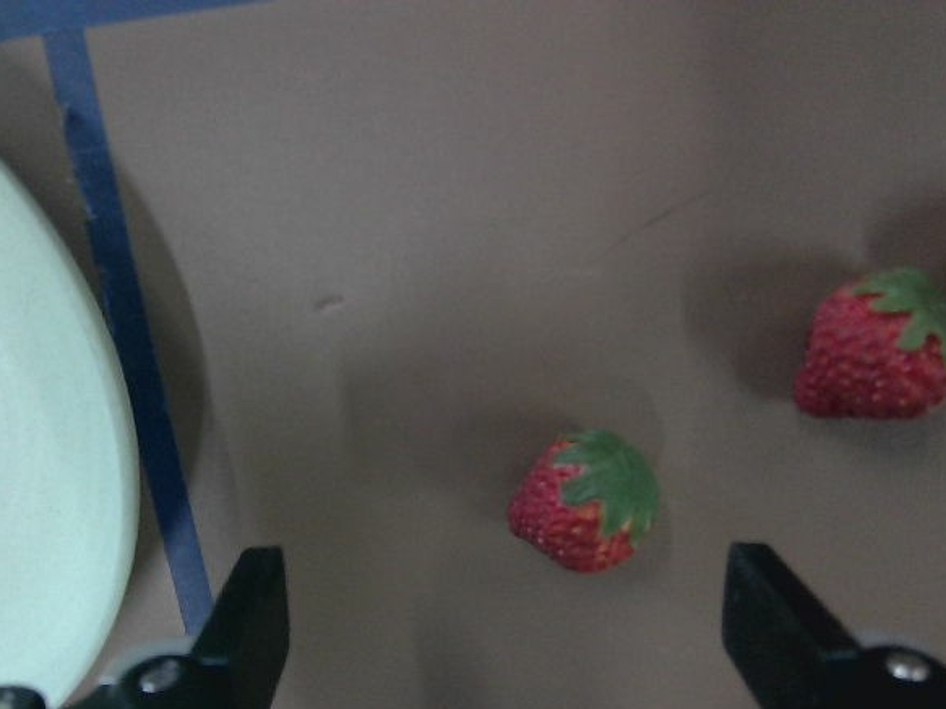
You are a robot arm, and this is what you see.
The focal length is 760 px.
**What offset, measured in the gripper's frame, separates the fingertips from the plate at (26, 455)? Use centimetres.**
It's 11.6 cm left, 1.6 cm up and 2.9 cm forward.

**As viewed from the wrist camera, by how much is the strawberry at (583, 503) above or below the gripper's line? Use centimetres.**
1.0 cm up in the wrist view.

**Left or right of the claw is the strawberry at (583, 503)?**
For the strawberry at (583, 503), it's right.

